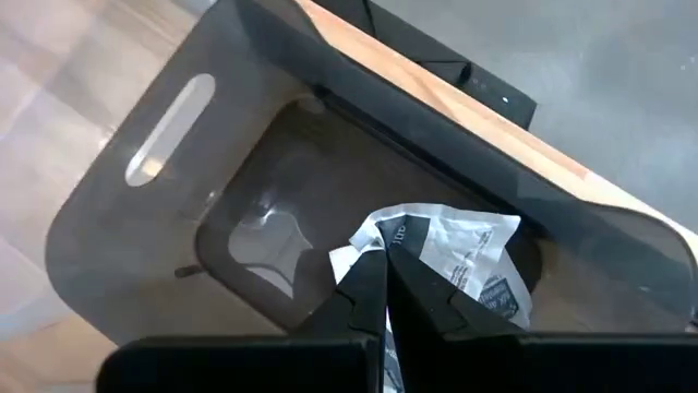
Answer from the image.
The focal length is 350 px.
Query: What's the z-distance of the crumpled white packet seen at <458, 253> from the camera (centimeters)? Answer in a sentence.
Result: Along the camera's viewing axis, the crumpled white packet seen at <458, 253> is 13 cm out.
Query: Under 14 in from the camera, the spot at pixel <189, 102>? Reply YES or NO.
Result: YES
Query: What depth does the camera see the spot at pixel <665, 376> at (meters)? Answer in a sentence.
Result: The estimated depth of the spot at pixel <665, 376> from the camera is 0.04 m.
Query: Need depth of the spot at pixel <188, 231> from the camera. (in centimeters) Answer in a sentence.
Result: The estimated depth of the spot at pixel <188, 231> from the camera is 21 cm.
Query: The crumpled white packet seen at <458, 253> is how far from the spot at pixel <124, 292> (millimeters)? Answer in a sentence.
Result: The estimated distance from the crumpled white packet seen at <458, 253> to the spot at pixel <124, 292> is 136 mm.
